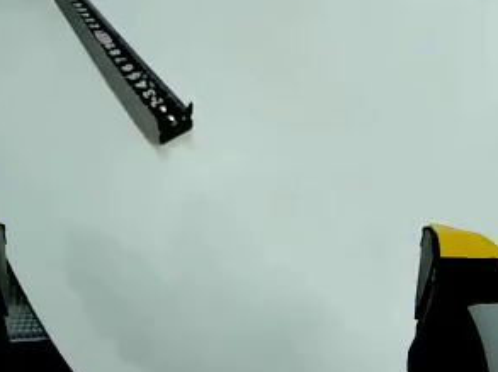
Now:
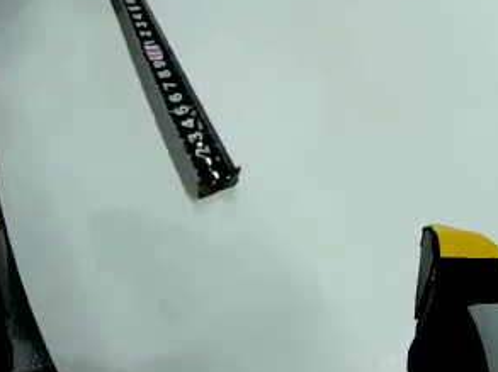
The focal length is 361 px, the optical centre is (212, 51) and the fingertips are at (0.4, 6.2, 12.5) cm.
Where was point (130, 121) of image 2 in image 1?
[95, 108]
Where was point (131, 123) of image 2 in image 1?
[97, 110]
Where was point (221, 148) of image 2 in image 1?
[175, 98]
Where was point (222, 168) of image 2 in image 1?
[177, 112]
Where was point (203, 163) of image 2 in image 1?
[160, 115]
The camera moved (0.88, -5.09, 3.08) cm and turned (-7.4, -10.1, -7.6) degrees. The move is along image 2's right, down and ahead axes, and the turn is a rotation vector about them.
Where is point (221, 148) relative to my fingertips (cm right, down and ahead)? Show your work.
Same point in image 1: (175, 98)
Lens distortion: small
Corrected for the turn = (175, 98) rotated by (7.4, 10.1, 7.6) degrees = (236, 50)
Shift in y = 50 - 148 = -98 px
Pixels from centre = 50 - 51 = -1 px
Depth = (focal length · move down - pixels from centre · move ahead) / shift = (361 · (-5.09) - (-1) · 3.08) / (-98) = (-1837.49 - (-3.08)) / (-98) = -1834.41 / (-98) = 18.7 cm
Right of the camera ≈ 0.5 cm
Down from the camera ≈ 5.2 cm
Offset = (right, down, depth) - fingertips = (0.5, 5.2, 18.7) - (0.4, 6.2, 12.5) = (0.1, -1.0, 6.2) cm
Between the fingers? no
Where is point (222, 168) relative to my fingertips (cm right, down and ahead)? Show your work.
Same point in image 1: (177, 112)
Lens distortion: small
Corrected for the turn = (177, 112) rotated by (7.4, 10.1, 7.6) degrees = (236, 64)
Shift in y = 64 - 168 = -104 px
Pixels from centre = 64 - 51 = 13 px
Depth = (focal length · move down - pixels from centre · move ahead) / shift = (361 · (-5.09) - 13 · 3.08) / (-104) = (-1837.49 - 40.04) / (-104) = -1877.53 / (-104) = 18.1 cm
Right of the camera ≈ 0.5 cm
Down from the camera ≈ 6.1 cm
Offset = (right, down, depth) - fingertips = (0.5, 6.1, 18.1) - (0.4, 6.2, 12.5) = (0.1, -0.1, 5.6) cm
Between the fingers? no
